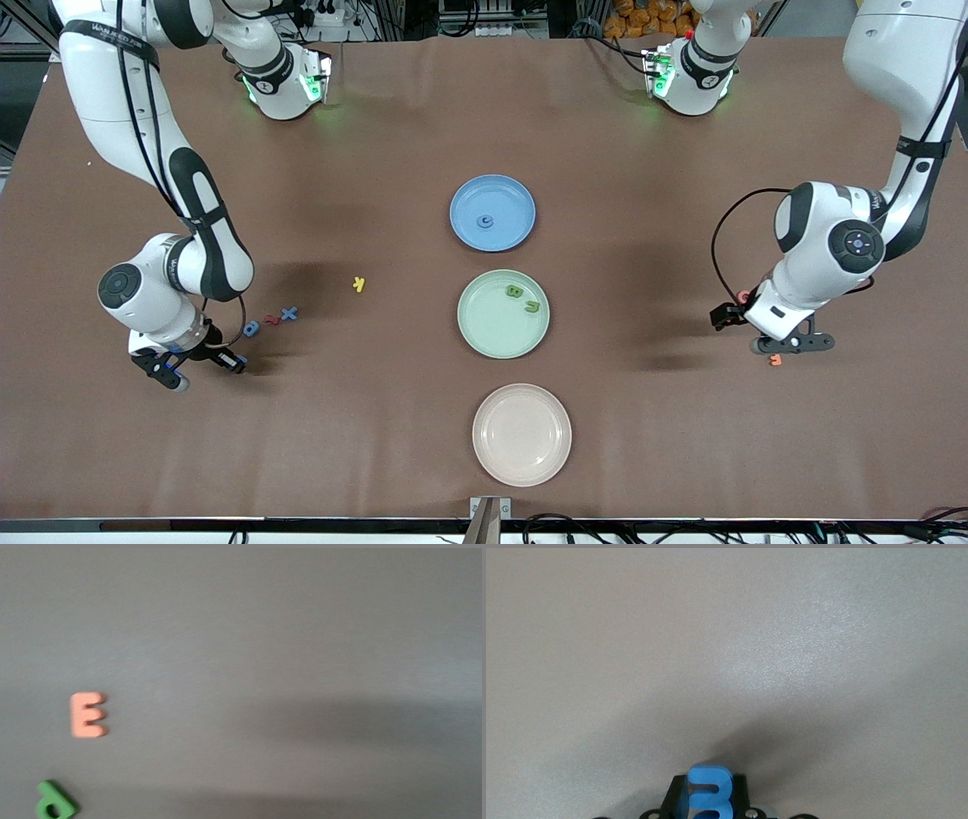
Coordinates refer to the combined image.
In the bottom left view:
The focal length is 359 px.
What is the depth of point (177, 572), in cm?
24.9
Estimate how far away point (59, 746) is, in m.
0.262
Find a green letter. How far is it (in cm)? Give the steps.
Position in the image: (55, 805)
Opposite edges: (37, 817), (65, 792)
Size in pixels = √((65 - 37)² + (817 - 792)²) = 38 px
True size ≈ 2.7 cm
Distance from the camera = focal length × true size / size in pixels = 359 × 2.7 / 38 = 25.5 cm
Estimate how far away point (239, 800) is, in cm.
26.0
